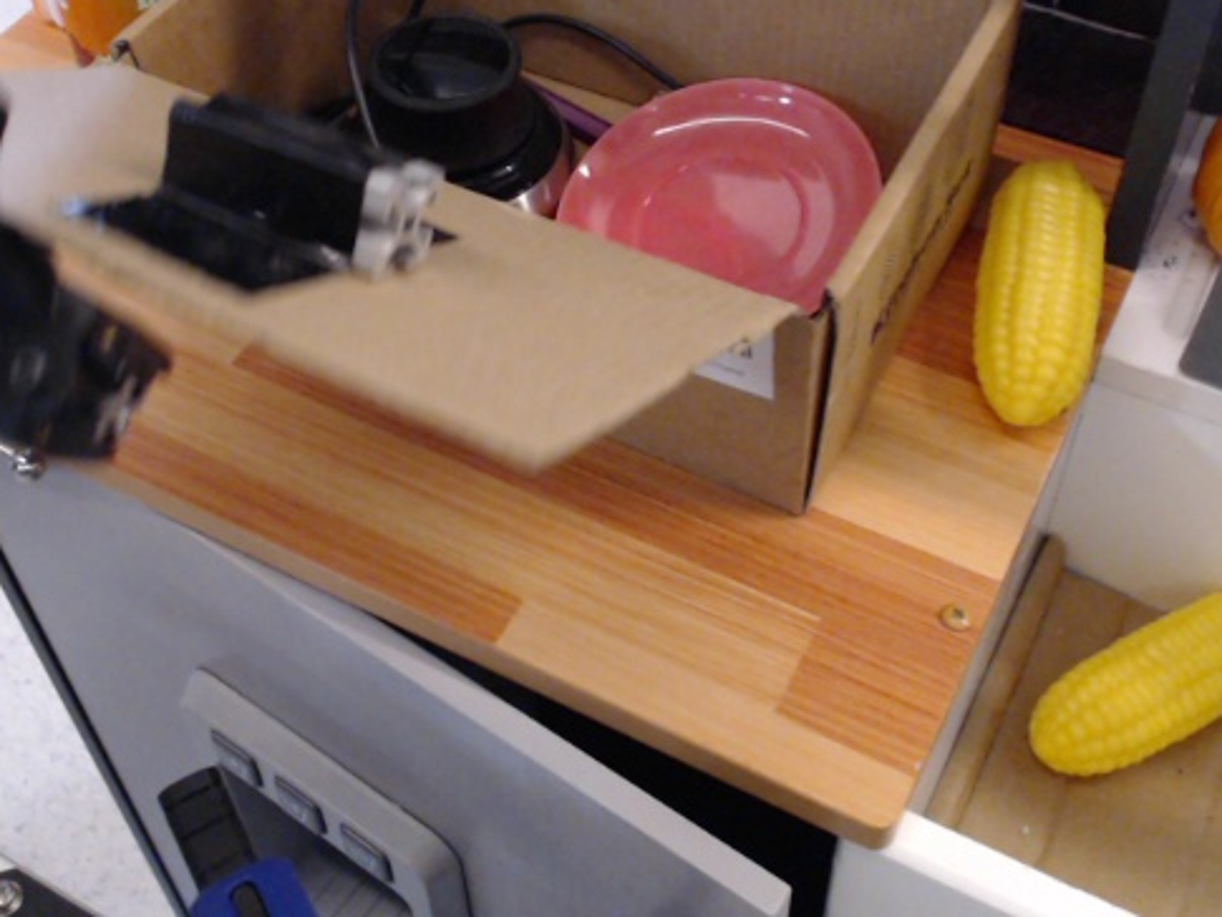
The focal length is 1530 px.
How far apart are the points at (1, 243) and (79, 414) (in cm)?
3.3
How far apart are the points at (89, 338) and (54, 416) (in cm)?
1.6
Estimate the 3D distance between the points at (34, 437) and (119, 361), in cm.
2.2
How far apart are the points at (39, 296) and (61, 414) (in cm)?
2.2
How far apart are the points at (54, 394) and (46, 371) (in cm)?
0.4
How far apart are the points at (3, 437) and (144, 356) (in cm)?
3.5
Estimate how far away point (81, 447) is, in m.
0.293
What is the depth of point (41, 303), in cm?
27.4
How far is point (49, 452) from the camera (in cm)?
28.3
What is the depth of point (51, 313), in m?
0.273
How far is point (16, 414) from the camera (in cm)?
26.9
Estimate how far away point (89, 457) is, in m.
0.303
